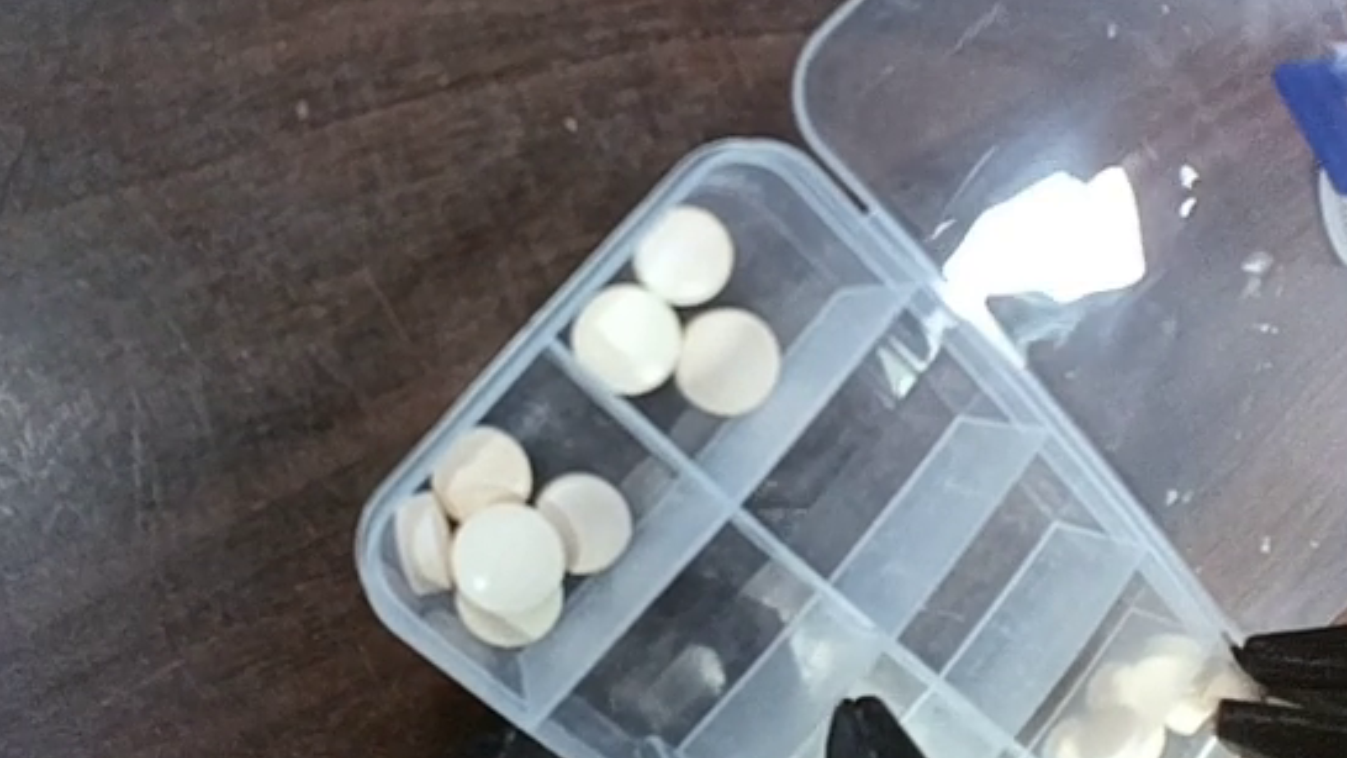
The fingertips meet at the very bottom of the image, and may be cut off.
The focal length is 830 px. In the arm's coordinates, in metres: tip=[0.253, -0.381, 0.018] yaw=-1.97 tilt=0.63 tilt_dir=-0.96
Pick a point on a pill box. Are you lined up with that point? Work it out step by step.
Pill box: at (909, 534)
Going straight down, the gripper lands at: (683, 730)
Offset right in the image ≈ 0.030 m
Offset up in the image ≈ 0.025 m
Image right, in the arm's axes = (cos(yaw), sin(yaw)) = (cos(-1.97), sin(-1.97)) = (-0.389, -0.921)
Image up, in the arm's axes = (-sin(yaw), cos(yaw)) = (0.921, -0.389)
Move = offset right × image right + offset up × image up = 0.030 × (-0.389, -0.921) + 0.025 × (0.921, -0.389) = (0.011, -0.037) m
Goal = tip + move = (0.253, -0.381) + (0.011, -0.037) = (0.264, -0.418) m
Length of the move = √(0.011² + (-0.037)²) = 0.039 m
Lined up (within 0.02 m)? 0.039 ≥ 0.02, so no
